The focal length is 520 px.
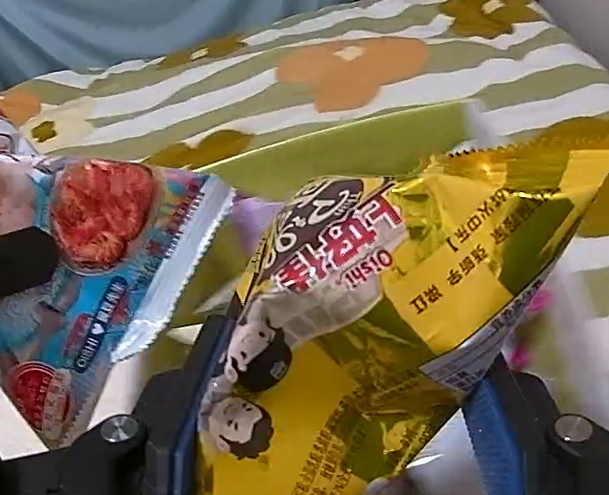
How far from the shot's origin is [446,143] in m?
0.407

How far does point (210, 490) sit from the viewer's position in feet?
0.285

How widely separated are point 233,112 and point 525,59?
59.0 cm

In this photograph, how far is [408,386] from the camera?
8.8 centimetres

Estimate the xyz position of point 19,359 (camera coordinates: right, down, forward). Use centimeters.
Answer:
(-12.2, 5.0, 19.4)

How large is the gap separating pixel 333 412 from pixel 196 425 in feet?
0.080

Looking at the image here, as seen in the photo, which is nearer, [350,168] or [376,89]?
[350,168]

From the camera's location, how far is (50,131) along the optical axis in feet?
3.747

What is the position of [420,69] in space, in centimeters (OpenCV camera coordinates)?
(22.5, -34.5, 94.2)

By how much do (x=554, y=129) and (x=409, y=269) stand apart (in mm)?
793

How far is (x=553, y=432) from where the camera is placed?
0.076 meters

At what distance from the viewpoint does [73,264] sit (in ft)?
0.649

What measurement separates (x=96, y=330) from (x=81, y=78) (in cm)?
136.3

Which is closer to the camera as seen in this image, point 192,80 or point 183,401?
point 183,401

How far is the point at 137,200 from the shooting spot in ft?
0.679

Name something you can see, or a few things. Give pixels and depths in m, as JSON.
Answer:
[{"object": "green tray", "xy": [340, 138], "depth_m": 0.413}, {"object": "yellow snack bag", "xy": [365, 347], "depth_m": 0.087}]

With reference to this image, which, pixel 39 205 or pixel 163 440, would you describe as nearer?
pixel 163 440

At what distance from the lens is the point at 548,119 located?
0.765 meters
